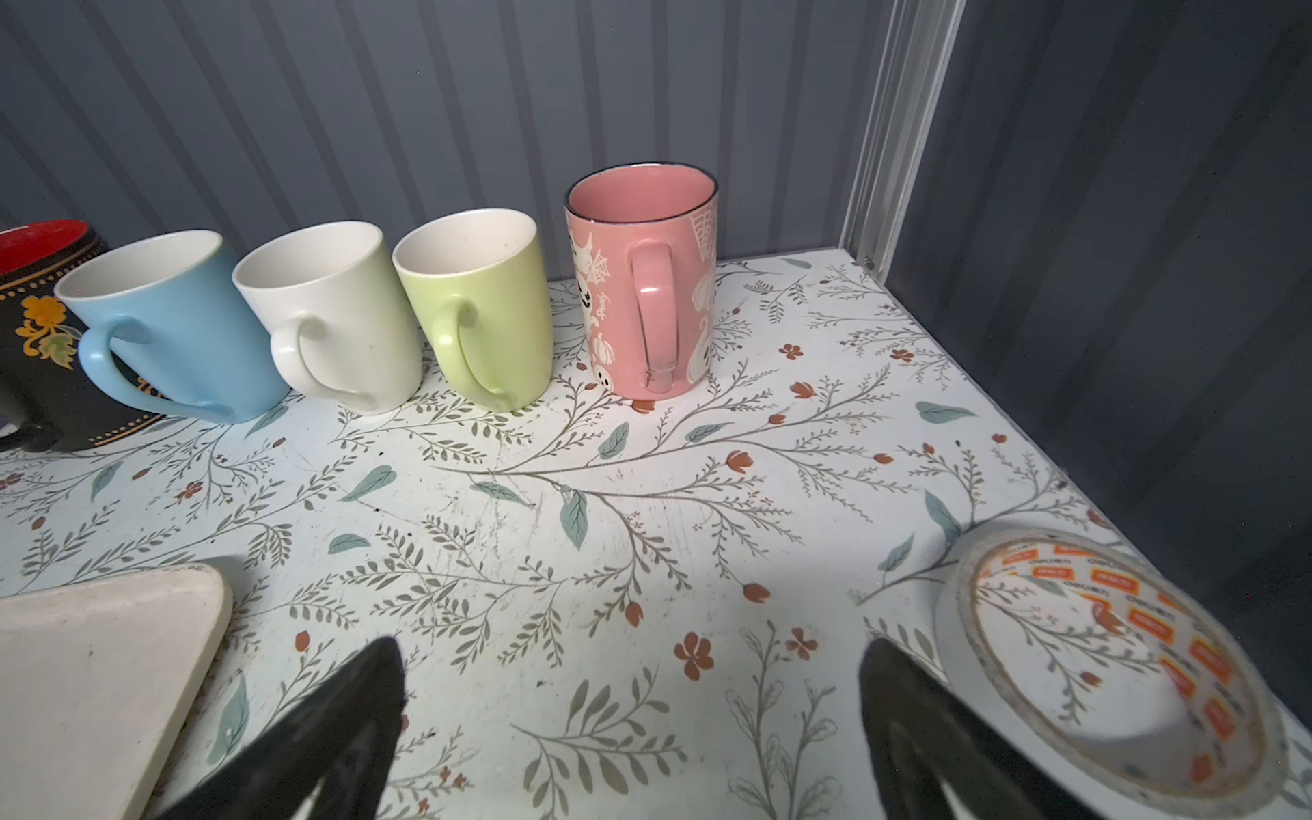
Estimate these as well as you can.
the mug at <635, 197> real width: 76 millimeters
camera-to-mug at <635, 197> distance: 287 millimeters
